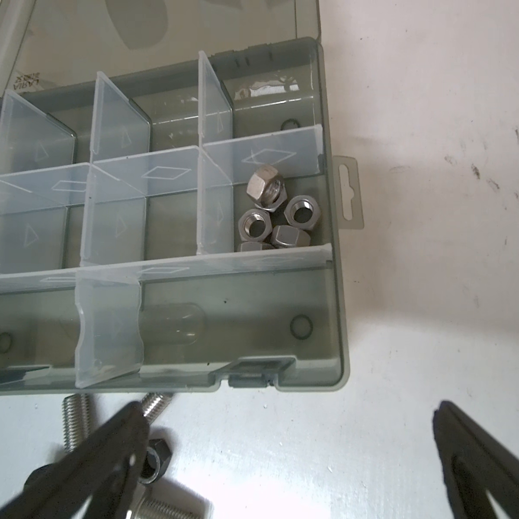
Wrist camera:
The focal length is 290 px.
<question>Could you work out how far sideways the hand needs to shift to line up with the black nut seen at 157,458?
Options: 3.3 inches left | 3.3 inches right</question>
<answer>3.3 inches left</answer>
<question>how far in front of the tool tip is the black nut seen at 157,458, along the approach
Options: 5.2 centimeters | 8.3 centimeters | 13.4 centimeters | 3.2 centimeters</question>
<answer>5.2 centimeters</answer>
